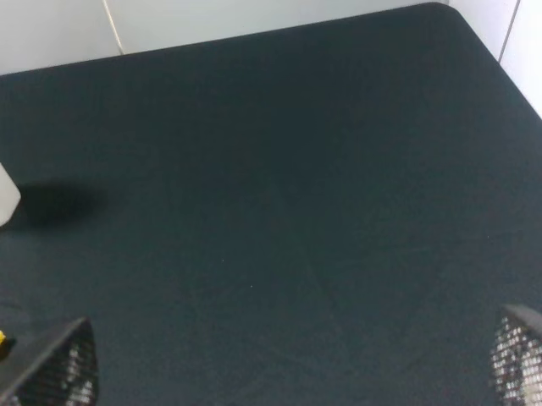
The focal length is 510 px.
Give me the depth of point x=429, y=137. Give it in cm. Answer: It's 51.4 centimetres away.
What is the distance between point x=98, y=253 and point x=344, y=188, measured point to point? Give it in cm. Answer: Close to 22.7 centimetres.
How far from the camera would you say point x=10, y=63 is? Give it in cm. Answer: Roughly 62.3 centimetres from the viewpoint.
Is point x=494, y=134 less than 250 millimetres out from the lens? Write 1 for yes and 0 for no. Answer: 0
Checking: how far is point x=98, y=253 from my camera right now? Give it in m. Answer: That's 0.451 metres.
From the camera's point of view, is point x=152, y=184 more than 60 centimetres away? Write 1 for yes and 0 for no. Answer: 0
